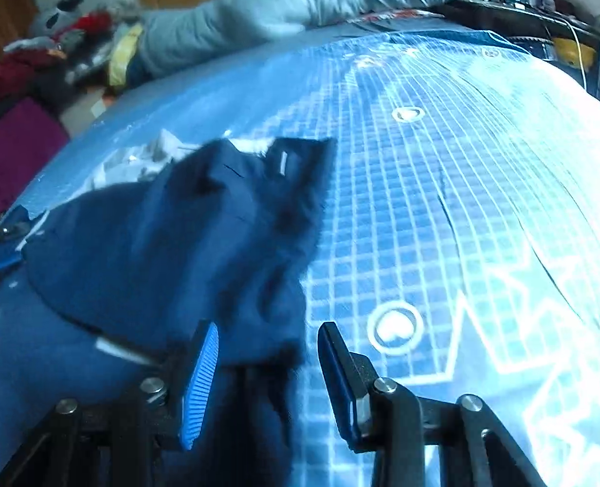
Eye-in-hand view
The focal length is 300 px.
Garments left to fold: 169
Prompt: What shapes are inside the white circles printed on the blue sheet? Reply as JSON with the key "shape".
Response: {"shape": "heart"}

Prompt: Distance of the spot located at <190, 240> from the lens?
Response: about 0.200 metres

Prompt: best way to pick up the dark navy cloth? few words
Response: Pinch a raised fold, lift slowly

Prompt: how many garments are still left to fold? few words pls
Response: 169 garments

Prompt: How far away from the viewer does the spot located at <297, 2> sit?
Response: about 0.740 metres

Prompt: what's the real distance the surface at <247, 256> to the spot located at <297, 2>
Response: about 0.961 metres

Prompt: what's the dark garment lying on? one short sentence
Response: It's lying on a shiny blue sheet that covers a broad surface.

